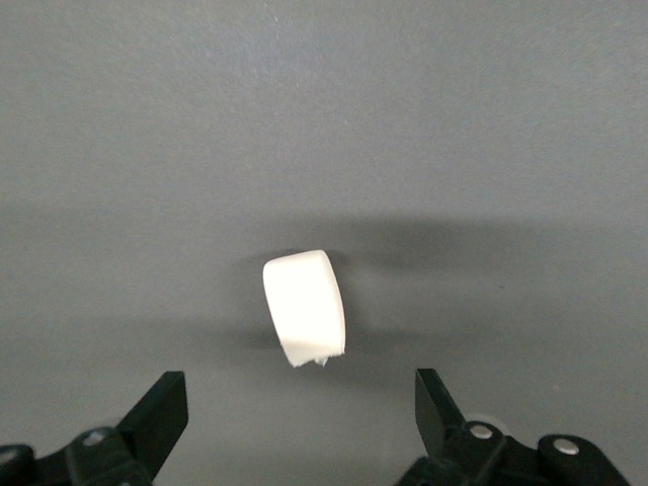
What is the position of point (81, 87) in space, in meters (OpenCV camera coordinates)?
(-0.134, -0.087, 0.211)

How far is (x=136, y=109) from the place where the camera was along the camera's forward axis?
214mm

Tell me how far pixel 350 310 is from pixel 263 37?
16.1cm

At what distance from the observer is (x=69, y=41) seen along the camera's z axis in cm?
20.6

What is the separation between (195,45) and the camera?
0.675 ft

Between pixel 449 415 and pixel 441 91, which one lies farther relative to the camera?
pixel 441 91

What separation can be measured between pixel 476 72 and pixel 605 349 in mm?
191

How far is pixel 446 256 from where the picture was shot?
0.23 meters

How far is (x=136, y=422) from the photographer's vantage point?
11.6 cm

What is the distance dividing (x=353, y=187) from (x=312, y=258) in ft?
0.15

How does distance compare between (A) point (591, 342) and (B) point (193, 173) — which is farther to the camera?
(A) point (591, 342)

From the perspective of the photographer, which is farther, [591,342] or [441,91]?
[591,342]

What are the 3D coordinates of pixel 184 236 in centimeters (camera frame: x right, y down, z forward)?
(-8.4, -0.6, 23.2)

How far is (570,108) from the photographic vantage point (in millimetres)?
212

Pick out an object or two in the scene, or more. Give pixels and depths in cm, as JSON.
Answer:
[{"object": "bun", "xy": [304, 306], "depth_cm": 20.7}]

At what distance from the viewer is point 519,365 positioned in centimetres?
25.1

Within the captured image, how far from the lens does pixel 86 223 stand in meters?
0.23

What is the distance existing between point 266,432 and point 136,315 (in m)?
0.12
